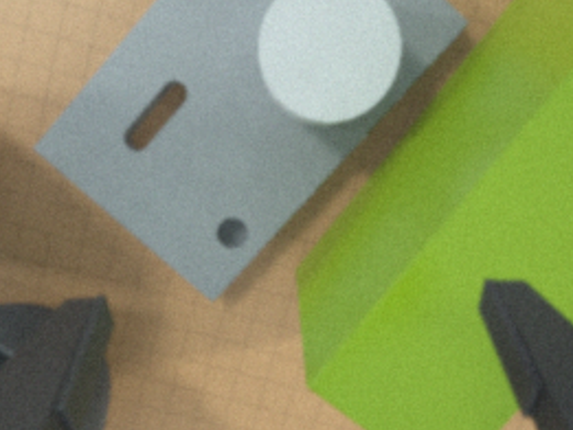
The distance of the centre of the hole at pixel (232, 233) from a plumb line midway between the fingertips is 2.7 cm.
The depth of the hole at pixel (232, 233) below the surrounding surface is 1.2 cm.
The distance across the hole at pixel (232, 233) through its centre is 1.3 cm.
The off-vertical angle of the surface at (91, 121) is 90°.
